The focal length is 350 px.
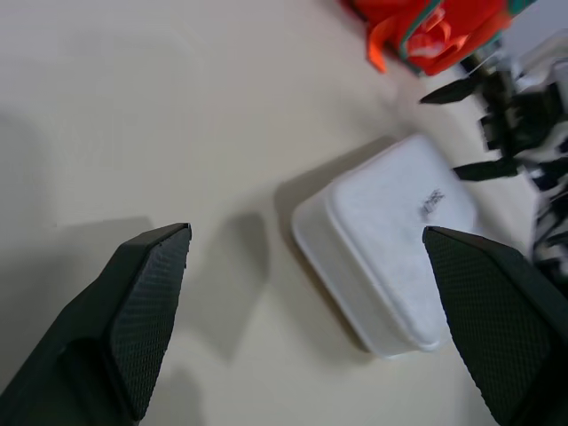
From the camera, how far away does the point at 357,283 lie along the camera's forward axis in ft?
0.499

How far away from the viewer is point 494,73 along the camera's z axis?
0.302m

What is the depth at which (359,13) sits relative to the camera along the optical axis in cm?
35.3

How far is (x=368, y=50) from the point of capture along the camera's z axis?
0.330 metres

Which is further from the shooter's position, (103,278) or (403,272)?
(403,272)

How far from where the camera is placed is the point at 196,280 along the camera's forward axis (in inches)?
4.77

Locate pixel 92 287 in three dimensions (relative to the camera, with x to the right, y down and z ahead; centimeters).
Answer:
(-3.6, 1.4, 6.6)

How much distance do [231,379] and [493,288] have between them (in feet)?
0.275

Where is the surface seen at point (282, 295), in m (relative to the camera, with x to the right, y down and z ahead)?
(0.000, 0.033, 0.142)

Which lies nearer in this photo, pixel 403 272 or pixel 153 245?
pixel 153 245

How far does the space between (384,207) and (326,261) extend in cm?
4.1

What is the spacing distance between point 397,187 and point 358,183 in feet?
0.100

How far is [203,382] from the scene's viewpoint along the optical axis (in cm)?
10.8

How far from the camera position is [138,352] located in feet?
0.223

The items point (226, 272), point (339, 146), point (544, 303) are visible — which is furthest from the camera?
point (339, 146)

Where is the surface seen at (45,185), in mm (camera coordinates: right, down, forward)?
(-70, -8, 102)

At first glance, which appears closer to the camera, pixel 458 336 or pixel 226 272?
pixel 458 336

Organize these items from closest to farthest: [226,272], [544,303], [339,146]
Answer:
[544,303]
[226,272]
[339,146]

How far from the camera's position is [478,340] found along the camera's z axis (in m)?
0.074

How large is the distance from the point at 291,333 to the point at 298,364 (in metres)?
0.012

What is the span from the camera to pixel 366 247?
151 mm

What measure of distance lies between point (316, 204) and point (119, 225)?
80 mm

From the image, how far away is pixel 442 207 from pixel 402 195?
0.128 ft
